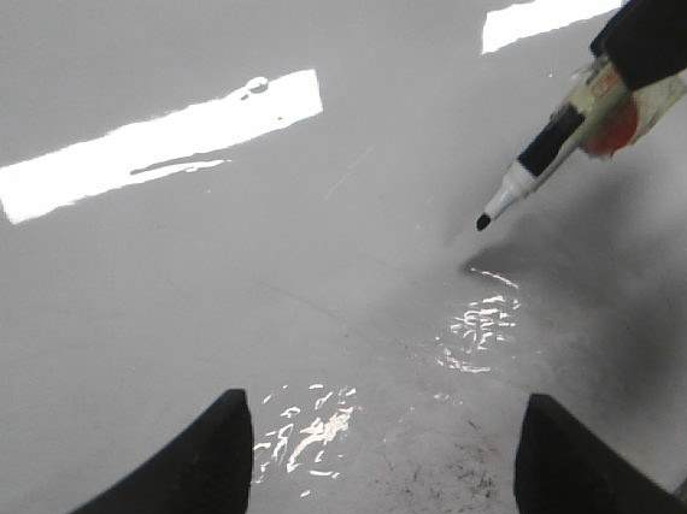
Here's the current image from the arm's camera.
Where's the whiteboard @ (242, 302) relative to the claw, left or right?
Left.

